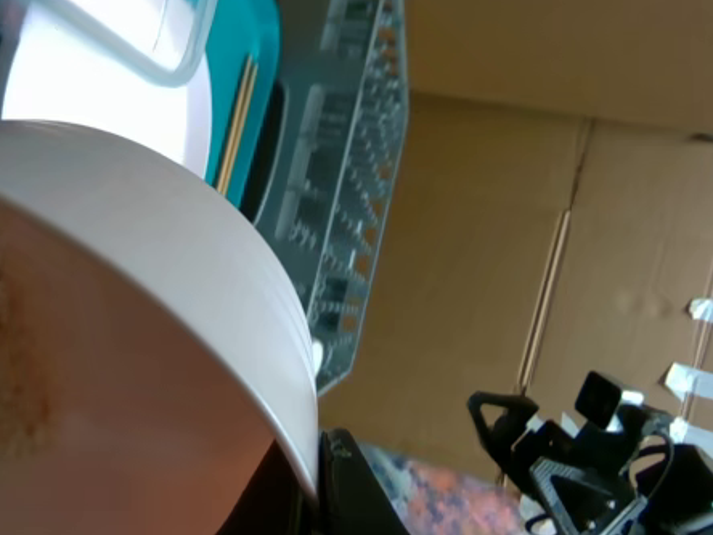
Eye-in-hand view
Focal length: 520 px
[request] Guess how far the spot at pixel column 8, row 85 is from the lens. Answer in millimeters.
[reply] The estimated depth of the spot at pixel column 8, row 85 from the camera is 198mm.
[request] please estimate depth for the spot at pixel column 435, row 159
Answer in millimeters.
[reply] The z-distance from the camera to the spot at pixel column 435, row 159 is 1143mm.
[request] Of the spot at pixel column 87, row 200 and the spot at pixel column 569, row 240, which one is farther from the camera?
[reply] Between the spot at pixel column 569, row 240 and the spot at pixel column 87, row 200, the one lying at greater depth is the spot at pixel column 569, row 240.
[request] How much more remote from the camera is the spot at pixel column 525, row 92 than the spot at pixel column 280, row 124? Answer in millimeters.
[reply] Compared with the spot at pixel column 280, row 124, the spot at pixel column 525, row 92 is farther from the lens by 530mm.
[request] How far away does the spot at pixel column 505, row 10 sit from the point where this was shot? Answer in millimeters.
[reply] The spot at pixel column 505, row 10 appears at a camera distance of 767mm.
